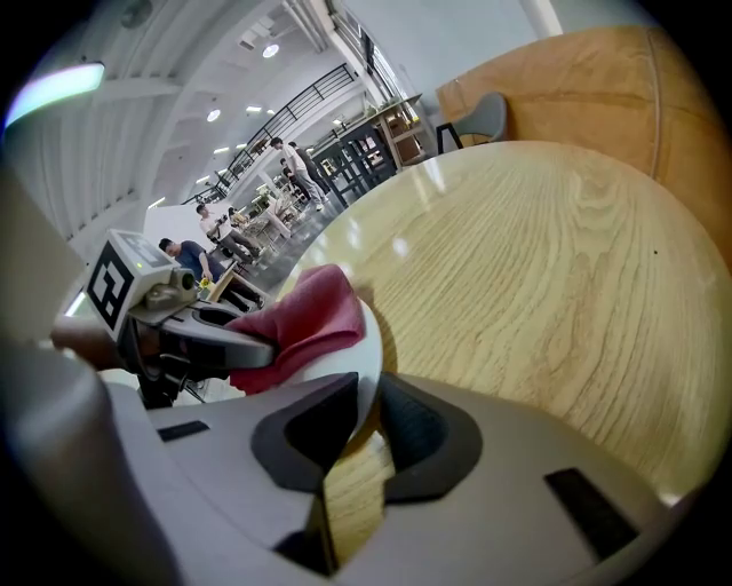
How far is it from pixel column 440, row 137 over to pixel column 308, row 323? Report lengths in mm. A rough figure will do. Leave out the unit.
1425
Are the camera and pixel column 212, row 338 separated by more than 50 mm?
yep
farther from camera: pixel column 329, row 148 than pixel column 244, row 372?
yep
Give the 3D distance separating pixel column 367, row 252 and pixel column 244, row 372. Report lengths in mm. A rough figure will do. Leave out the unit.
190
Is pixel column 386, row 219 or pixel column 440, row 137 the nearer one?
pixel column 386, row 219
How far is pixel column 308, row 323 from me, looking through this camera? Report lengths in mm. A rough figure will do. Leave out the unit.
154
